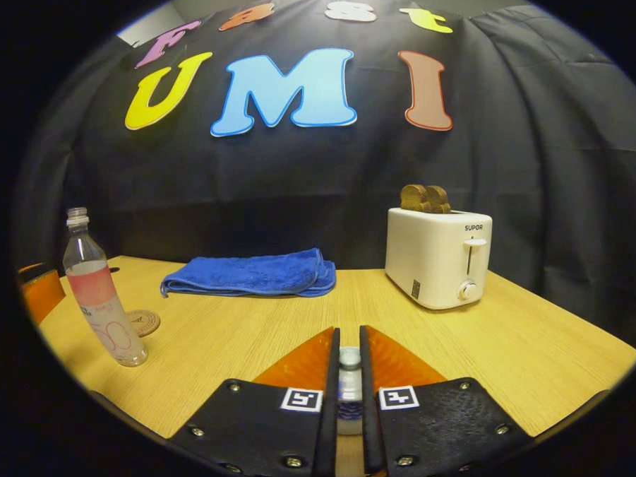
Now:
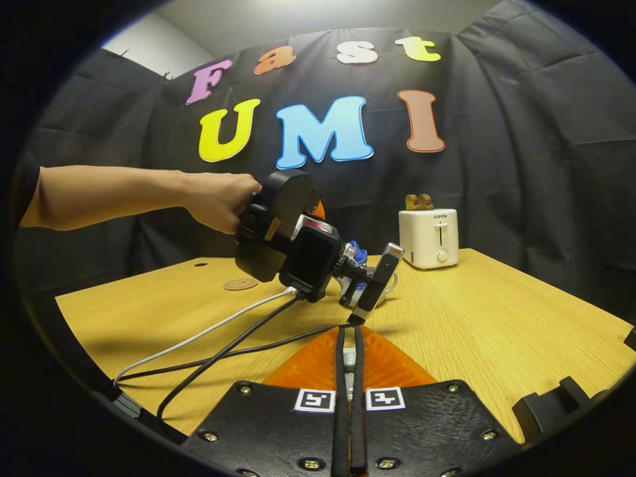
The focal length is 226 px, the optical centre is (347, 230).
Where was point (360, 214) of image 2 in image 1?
[329, 209]
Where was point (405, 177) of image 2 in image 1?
[397, 159]
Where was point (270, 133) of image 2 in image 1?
[212, 90]
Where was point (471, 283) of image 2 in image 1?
[520, 342]
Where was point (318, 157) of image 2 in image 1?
[271, 120]
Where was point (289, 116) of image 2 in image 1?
[242, 69]
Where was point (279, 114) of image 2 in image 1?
[231, 66]
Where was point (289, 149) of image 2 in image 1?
[232, 109]
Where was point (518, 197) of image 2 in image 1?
[539, 202]
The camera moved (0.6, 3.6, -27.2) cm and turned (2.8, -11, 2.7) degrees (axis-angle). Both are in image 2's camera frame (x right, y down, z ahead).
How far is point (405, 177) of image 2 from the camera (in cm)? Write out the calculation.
Same point in image 1: (397, 159)
Lens distortion: too large to triangulate
Depth by eye ~ 75.6 cm
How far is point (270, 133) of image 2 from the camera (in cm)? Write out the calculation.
Same point in image 1: (212, 90)
Lens distortion: too large to triangulate
Depth by eye ~ 76.4 cm
